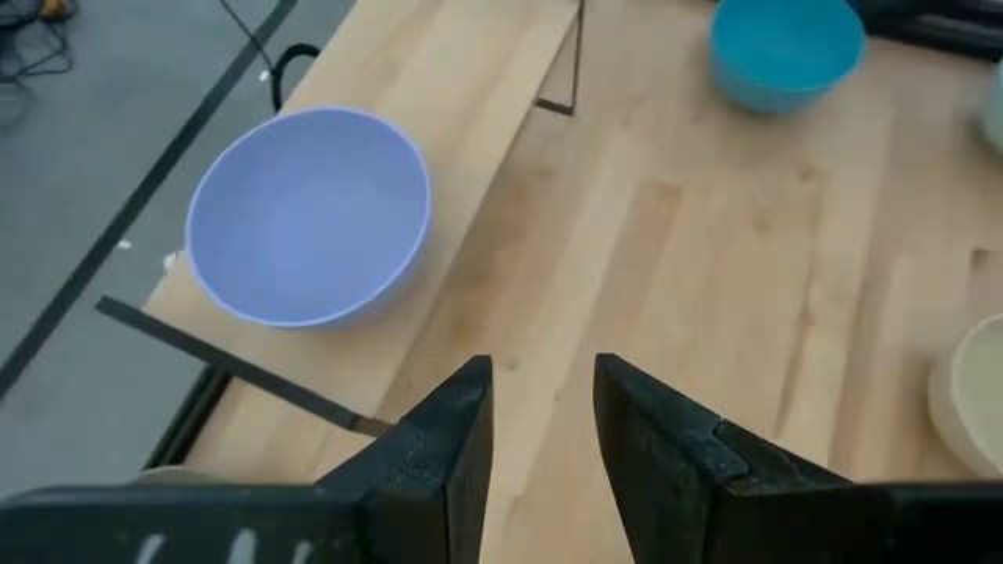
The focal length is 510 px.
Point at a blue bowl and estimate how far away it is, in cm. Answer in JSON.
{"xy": [785, 41], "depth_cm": 55.8}
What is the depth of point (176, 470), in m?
0.39
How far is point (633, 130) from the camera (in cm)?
57.6
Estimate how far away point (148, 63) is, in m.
1.79
